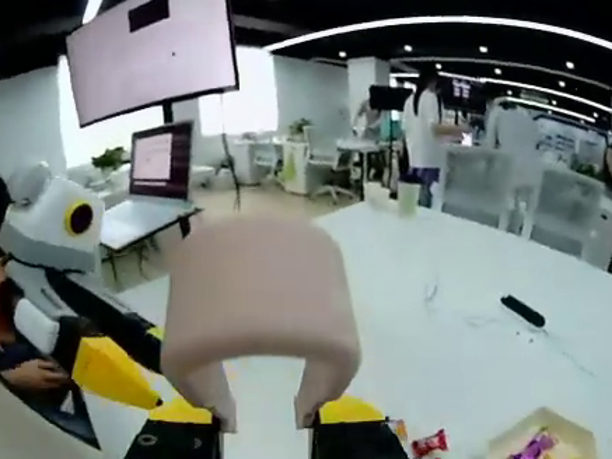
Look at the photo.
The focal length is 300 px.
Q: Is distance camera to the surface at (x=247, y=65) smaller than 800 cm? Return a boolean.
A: True
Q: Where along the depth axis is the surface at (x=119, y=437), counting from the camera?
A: 24 cm
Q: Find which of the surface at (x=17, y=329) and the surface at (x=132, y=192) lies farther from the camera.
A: The surface at (x=132, y=192)
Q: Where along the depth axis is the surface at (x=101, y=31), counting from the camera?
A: 55 cm
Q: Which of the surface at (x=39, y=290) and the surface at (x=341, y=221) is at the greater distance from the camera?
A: The surface at (x=341, y=221)
